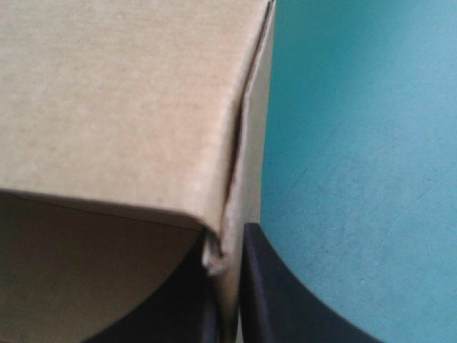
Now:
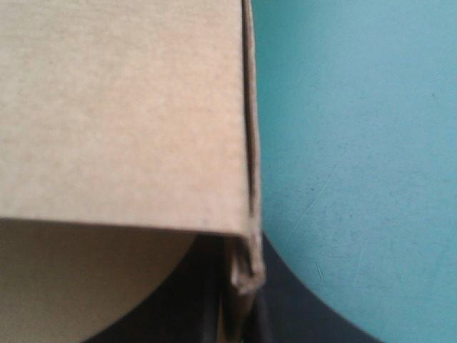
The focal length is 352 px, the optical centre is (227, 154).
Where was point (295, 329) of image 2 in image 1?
on the gripper
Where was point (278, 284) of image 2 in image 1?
on the gripper
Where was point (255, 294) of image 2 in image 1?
on the gripper
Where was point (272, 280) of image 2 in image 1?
on the gripper
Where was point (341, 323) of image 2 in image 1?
on the gripper
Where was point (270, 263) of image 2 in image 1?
on the gripper
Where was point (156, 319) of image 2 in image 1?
on the gripper
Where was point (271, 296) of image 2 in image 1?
on the gripper
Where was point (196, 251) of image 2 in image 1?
on the gripper
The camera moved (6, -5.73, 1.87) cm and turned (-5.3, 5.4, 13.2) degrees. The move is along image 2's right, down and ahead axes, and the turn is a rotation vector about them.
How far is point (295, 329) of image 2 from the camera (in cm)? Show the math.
Same point in image 1: it moves with the camera, so can't triangulate
Depth ≈ 6.3 cm
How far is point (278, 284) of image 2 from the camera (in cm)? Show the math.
Same point in image 1: it moves with the camera, so can't triangulate
Depth ≈ 8.1 cm
